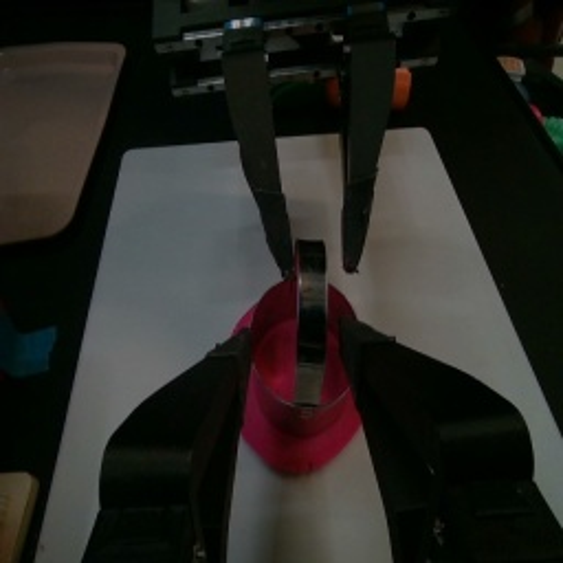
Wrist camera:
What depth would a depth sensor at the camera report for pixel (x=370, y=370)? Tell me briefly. 10.8 centimetres.
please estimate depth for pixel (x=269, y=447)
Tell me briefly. 17.3 centimetres, roughly.
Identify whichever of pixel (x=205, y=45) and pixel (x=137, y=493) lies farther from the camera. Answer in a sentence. My answer is pixel (x=205, y=45).
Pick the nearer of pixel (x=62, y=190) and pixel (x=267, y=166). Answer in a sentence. Pixel (x=267, y=166) is in front.
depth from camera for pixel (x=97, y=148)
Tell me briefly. Estimated at 30.1 centimetres.
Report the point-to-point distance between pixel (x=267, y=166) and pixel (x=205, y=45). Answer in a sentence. My estimate is 5.2 centimetres.
